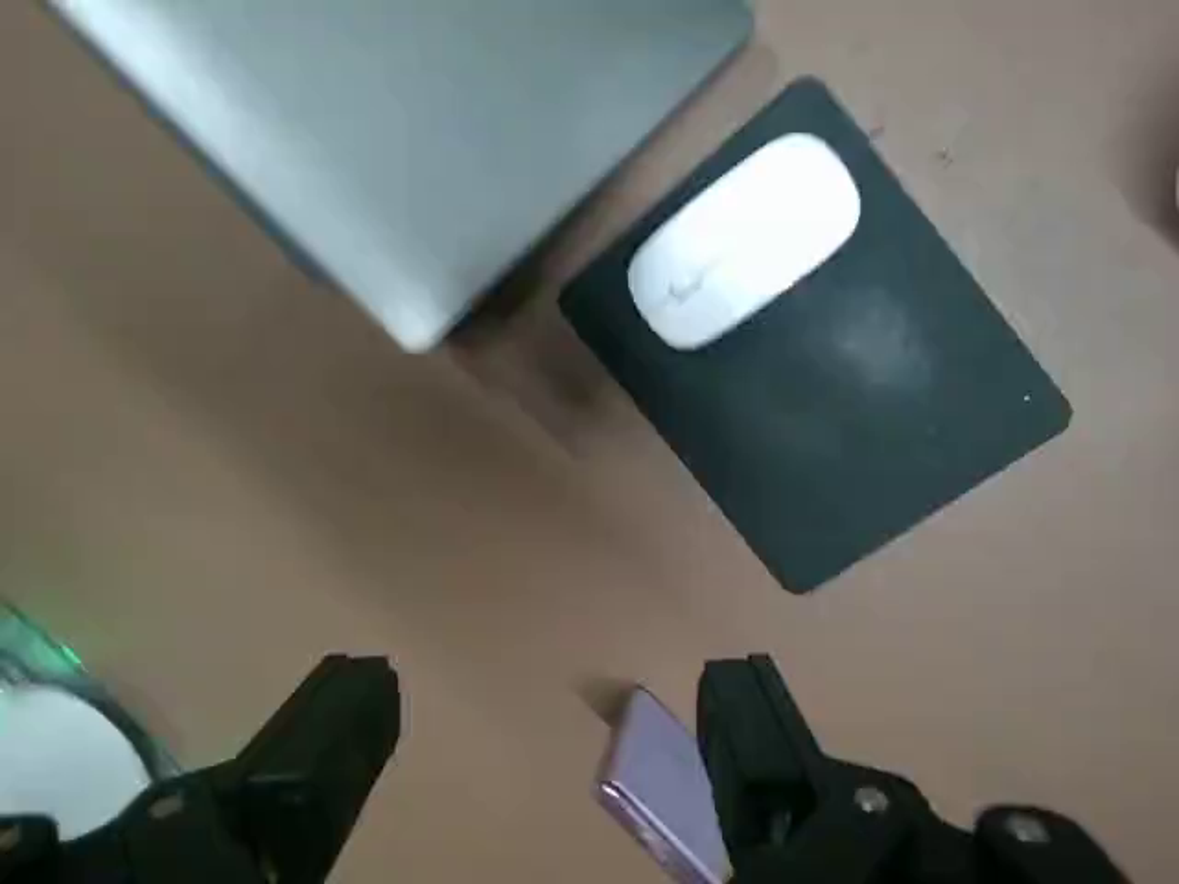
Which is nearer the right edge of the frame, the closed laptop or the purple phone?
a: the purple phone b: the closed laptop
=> a
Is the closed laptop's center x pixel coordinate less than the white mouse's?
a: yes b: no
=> a
